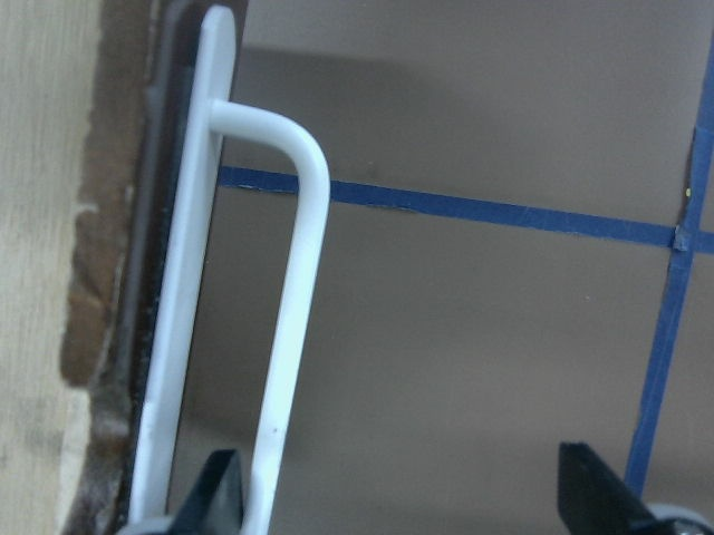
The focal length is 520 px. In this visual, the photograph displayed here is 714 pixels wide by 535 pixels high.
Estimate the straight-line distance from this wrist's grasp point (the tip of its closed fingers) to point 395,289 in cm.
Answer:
10.6

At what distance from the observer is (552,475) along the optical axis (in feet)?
0.848

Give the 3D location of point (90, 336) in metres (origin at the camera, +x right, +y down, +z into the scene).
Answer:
(-0.074, 0.019, 0.140)

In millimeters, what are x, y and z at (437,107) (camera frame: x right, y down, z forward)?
(35, -74, 243)

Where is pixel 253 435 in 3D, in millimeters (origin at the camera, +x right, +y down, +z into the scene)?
(-57, 89, 269)

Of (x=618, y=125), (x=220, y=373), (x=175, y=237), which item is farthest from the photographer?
(x=220, y=373)

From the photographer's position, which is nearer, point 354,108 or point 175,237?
point 175,237

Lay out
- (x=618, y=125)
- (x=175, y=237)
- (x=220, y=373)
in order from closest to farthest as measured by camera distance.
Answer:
(x=175, y=237) < (x=618, y=125) < (x=220, y=373)

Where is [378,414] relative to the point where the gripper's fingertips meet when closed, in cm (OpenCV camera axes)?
(-0.3, 1.6, 10.2)

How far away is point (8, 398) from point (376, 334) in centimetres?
15.5

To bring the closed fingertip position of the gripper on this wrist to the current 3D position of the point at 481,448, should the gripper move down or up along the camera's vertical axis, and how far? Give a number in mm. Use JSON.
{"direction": "down", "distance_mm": 33}

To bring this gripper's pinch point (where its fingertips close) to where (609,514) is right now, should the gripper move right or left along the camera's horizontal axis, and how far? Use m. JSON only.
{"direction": "right", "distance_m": 0.045}

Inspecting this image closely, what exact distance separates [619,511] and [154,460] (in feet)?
0.392

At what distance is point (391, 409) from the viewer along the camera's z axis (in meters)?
0.261

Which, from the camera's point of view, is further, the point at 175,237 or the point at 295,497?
the point at 295,497

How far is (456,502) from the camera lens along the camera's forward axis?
0.865 ft

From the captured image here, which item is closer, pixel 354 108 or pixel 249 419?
pixel 354 108

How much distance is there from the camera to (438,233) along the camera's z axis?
250 millimetres

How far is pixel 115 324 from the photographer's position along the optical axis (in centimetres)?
13.9

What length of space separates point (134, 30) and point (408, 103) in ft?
0.460

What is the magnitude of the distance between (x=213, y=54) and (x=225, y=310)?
0.148 m

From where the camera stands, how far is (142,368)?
0.469 feet

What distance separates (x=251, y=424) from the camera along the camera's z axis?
26.8cm

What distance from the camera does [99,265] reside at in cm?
13.8

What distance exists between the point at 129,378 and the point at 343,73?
0.170m

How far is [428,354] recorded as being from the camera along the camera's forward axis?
0.257 meters

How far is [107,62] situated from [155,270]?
5.5cm
